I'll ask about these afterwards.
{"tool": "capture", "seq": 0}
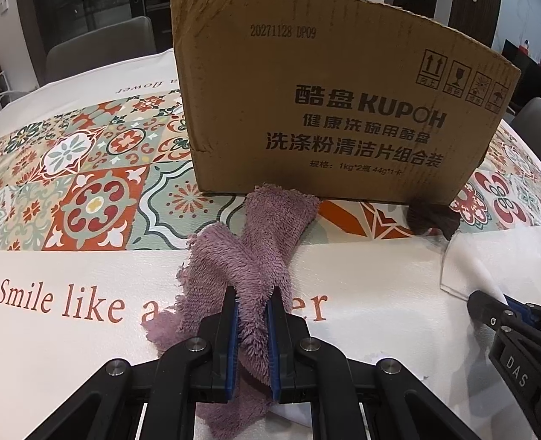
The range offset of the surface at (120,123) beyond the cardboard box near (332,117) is 14.1 cm.
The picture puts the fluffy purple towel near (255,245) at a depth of 13.7 cm.
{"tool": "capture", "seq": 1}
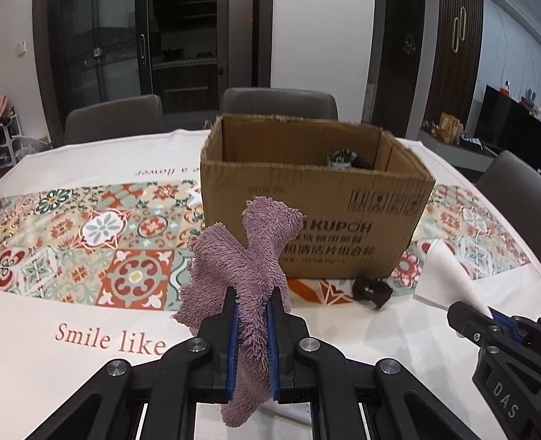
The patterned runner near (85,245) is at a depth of 33.2 cm.
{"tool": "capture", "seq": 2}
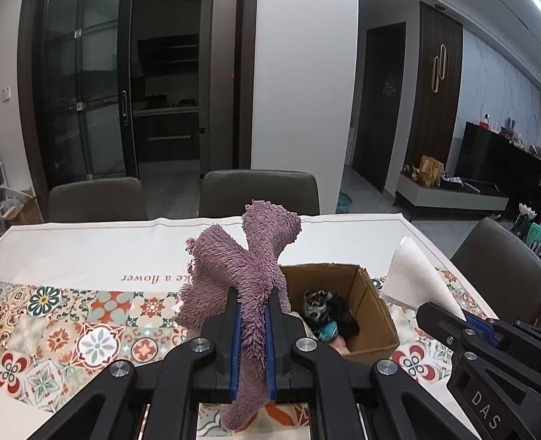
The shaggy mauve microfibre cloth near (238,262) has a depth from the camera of 12.2 cm.
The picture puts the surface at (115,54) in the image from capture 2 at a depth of 113.9 cm.
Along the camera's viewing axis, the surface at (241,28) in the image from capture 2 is 115.4 cm out.
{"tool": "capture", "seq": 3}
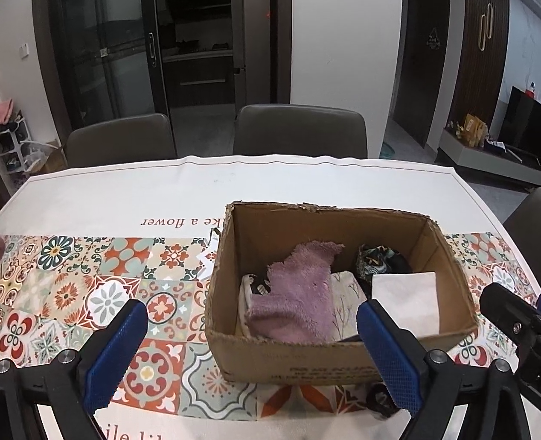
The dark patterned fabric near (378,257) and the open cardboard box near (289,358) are 15.5 cm apart.
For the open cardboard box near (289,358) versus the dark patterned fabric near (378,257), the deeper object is the dark patterned fabric.
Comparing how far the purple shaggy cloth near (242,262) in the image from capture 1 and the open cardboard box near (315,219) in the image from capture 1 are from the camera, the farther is the open cardboard box.
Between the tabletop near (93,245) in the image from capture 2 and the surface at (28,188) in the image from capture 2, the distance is 145.3 cm.
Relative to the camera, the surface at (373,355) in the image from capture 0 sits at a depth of 13.4 cm.
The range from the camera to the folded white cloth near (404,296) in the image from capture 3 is 24.7 cm.
